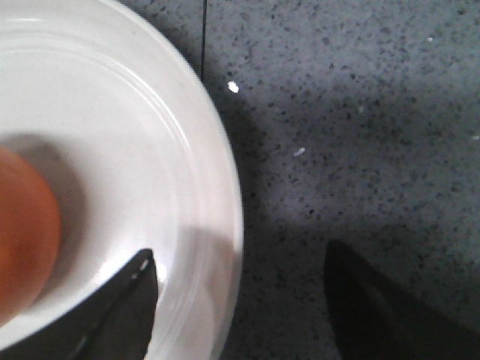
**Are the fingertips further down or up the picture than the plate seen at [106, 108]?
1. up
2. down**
2

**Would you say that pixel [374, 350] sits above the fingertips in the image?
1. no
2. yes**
1

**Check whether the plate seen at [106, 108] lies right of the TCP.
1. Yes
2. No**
2

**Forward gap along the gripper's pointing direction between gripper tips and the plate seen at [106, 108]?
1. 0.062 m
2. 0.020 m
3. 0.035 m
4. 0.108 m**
1

